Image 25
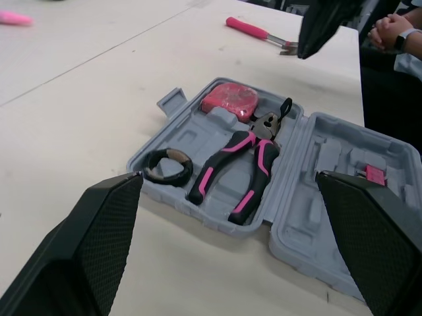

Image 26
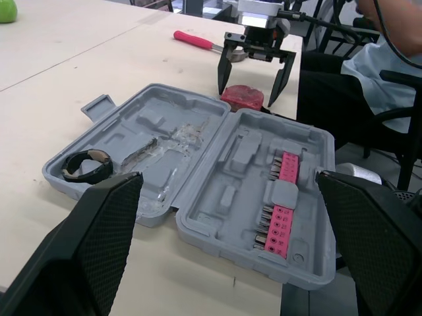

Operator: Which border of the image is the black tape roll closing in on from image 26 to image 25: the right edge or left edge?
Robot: right edge
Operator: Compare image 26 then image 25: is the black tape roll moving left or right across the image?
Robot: right
